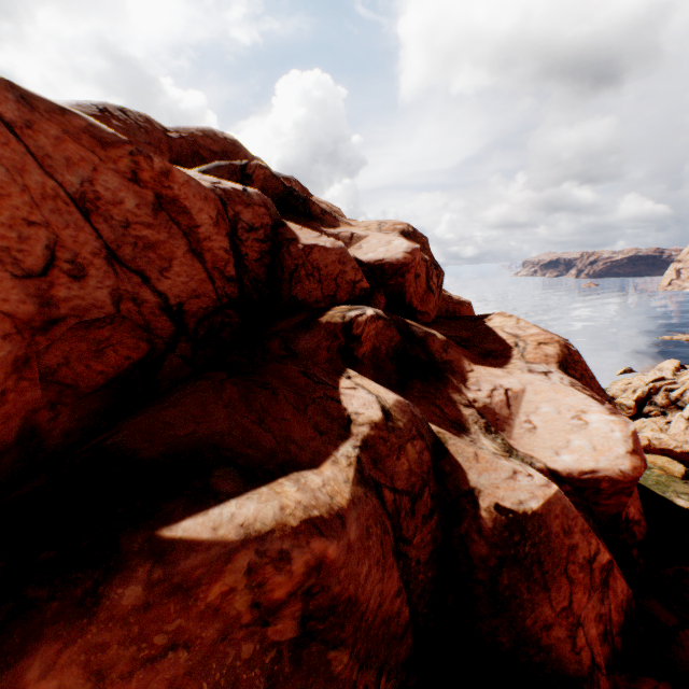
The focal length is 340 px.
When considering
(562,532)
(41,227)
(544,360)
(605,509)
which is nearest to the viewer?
(41,227)

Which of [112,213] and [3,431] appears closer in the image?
[3,431]

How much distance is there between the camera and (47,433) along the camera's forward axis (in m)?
9.40

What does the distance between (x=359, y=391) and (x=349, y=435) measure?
7.83 feet

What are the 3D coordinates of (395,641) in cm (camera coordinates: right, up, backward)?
(137, -796, -924)

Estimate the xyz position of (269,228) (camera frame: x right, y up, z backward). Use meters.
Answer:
(-4.39, 6.79, -20.20)

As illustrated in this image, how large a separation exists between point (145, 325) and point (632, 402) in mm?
48223

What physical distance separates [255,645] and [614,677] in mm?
13171

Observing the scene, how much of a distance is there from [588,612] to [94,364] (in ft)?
59.1

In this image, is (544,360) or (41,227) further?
(544,360)

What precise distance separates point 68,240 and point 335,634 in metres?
13.6

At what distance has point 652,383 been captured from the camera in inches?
1566

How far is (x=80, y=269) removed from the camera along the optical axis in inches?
455

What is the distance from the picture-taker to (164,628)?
5113mm

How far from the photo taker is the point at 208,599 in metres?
5.72

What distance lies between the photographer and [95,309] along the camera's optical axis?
1182 cm

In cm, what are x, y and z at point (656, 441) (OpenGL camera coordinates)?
(2949, -922, -3259)

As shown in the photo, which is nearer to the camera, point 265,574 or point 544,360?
point 265,574

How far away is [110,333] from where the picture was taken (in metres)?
11.7

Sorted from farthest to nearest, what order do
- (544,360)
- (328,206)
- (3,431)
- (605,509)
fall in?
(328,206), (544,360), (605,509), (3,431)

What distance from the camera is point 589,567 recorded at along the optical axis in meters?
11.5

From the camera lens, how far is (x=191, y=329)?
1588 cm

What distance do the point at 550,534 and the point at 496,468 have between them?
2.40 metres
